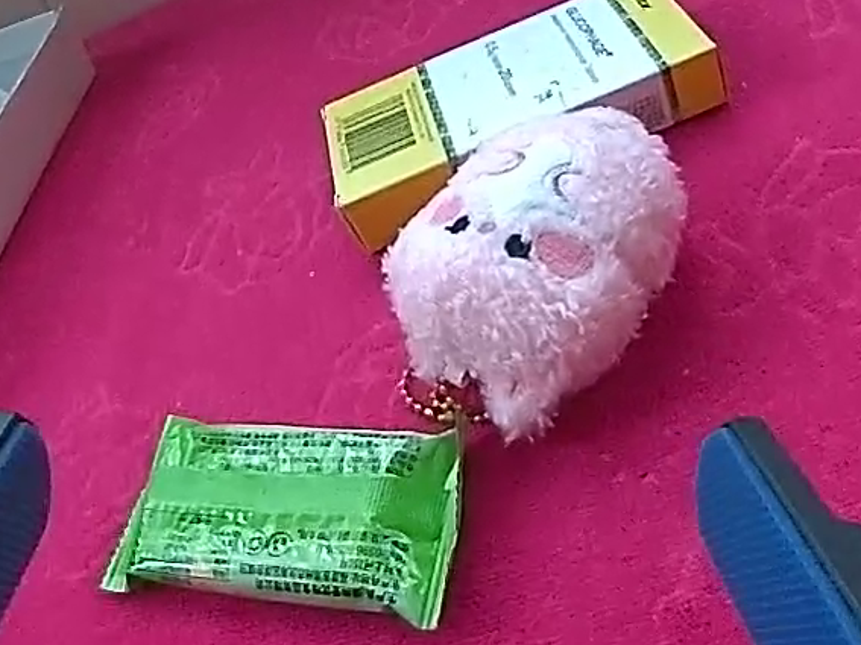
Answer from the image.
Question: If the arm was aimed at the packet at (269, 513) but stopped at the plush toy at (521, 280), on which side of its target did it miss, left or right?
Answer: right

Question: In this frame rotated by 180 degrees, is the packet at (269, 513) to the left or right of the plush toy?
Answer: right

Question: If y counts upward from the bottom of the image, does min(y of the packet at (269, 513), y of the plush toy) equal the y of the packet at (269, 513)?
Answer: yes

